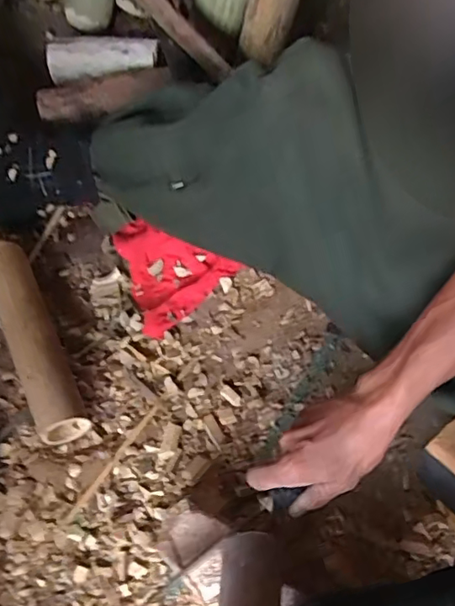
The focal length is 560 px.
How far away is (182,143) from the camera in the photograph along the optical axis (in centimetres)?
62.3

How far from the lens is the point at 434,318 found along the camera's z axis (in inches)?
17.80

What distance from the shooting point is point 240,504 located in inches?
22.32

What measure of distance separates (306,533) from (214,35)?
645mm

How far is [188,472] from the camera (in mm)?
602

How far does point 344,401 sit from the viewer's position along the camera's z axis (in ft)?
1.589

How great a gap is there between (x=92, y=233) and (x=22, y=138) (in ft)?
0.421

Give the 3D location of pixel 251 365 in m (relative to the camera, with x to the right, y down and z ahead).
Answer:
(0.028, 0.081, 0.670)

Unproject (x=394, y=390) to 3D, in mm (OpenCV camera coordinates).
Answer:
(136, 76, 453)

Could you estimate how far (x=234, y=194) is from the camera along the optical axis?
60.7cm

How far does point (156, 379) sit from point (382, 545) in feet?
1.049

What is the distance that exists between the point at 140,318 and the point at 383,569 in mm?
405

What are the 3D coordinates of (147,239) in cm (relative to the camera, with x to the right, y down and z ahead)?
(-9.6, -6.3, 72.9)

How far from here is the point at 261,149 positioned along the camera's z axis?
1.853ft

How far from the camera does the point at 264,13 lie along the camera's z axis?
2.587ft

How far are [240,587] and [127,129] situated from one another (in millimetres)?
487

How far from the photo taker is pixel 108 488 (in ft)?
1.959

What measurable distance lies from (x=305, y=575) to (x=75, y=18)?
81.6 centimetres
